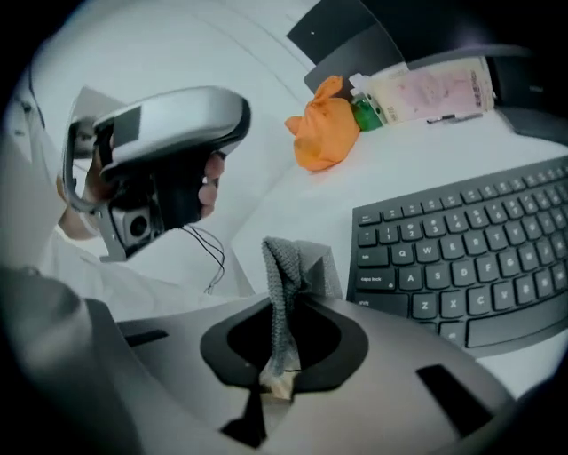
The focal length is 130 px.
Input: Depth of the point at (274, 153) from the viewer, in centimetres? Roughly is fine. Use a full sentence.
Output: In this image, the depth of the point at (274, 153) is roughly 59 centimetres.
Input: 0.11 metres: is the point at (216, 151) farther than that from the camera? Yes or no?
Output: no
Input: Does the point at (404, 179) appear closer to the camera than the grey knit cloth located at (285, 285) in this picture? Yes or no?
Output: no
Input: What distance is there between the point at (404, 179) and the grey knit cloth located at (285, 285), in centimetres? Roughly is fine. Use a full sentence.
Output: The estimated distance from the grey knit cloth located at (285, 285) to the point at (404, 179) is 20 centimetres.
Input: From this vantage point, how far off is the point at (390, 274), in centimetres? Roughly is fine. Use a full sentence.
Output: The point at (390, 274) lies at roughly 8 centimetres from the camera.
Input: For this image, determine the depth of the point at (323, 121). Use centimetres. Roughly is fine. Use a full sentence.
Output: The camera sees the point at (323, 121) at a depth of 27 centimetres.
